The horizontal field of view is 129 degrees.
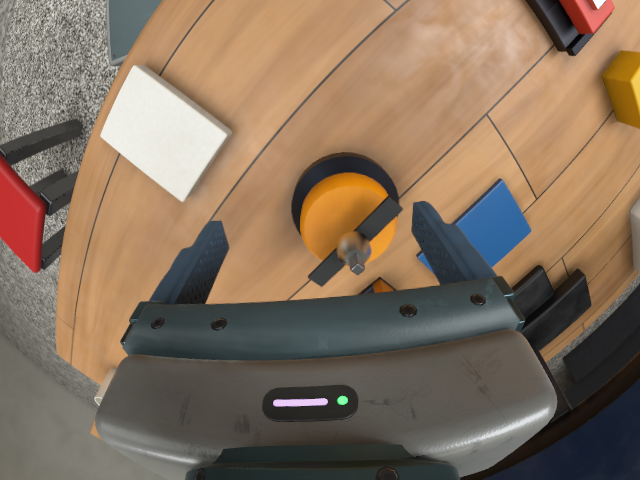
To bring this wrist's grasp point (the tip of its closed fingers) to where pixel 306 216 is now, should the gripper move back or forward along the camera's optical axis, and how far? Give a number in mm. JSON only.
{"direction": "forward", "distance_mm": 78}

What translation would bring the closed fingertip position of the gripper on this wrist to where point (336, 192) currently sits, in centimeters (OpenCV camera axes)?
(1.5, -3.0, 6.7)

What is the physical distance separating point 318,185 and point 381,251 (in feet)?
0.273

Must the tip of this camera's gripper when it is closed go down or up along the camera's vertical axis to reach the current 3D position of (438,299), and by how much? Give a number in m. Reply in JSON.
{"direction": "down", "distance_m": 0.025}

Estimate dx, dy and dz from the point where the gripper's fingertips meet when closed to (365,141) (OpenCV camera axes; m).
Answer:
(0.046, -0.088, 0.103)

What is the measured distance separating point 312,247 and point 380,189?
0.260 ft

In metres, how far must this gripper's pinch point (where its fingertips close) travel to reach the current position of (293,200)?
0.120

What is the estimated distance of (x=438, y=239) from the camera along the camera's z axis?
0.122 m

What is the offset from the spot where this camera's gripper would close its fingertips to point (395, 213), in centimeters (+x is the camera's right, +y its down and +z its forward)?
(5.8, -1.1, 4.5)

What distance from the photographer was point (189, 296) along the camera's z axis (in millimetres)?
112

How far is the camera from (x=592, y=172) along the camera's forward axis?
26.7 centimetres

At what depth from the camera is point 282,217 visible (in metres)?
0.308

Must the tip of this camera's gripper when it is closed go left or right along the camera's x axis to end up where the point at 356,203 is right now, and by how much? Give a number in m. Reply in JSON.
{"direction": "right", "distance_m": 0.032}

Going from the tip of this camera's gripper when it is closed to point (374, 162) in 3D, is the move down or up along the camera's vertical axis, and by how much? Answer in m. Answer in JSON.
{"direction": "up", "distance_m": 0.066}

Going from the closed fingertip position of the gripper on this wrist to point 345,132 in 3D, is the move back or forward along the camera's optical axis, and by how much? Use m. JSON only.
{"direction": "forward", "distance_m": 0.098}

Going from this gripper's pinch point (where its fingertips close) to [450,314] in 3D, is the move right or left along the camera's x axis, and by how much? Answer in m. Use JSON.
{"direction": "right", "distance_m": 0.035}

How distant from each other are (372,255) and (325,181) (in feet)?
0.264

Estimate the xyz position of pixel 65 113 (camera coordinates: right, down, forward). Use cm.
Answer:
(-118.7, -59.0, 85.8)

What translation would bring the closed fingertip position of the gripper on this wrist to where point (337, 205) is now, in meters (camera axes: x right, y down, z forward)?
(0.016, -0.020, 0.073)

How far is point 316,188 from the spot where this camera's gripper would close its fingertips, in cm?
8.7
